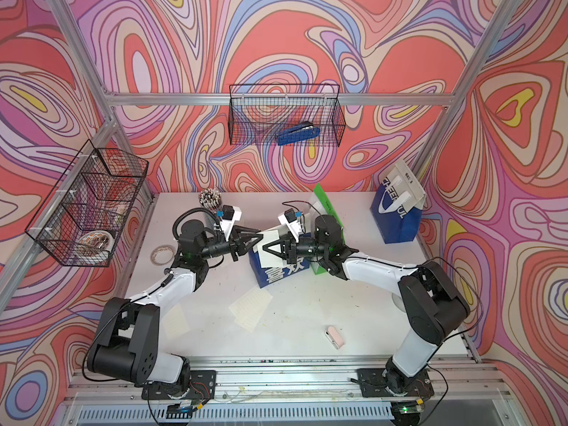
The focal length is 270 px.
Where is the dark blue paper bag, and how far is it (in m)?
(393, 220), 0.958 m
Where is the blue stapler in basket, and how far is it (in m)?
(306, 130), 0.905 m
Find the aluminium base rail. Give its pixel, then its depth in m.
(289, 390), 0.743 m
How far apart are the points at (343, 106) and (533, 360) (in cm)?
90.6
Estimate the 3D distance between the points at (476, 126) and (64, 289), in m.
1.33
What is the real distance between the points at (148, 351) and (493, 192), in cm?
96.9
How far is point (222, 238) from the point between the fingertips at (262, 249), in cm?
13.2
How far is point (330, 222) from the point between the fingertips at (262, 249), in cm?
21.8
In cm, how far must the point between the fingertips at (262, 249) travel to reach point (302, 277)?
23.4
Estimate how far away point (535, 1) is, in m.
0.66
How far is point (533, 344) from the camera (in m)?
0.67
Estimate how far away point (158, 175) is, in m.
1.18
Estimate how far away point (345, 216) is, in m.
1.15
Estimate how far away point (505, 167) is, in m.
0.73
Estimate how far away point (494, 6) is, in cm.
73.3
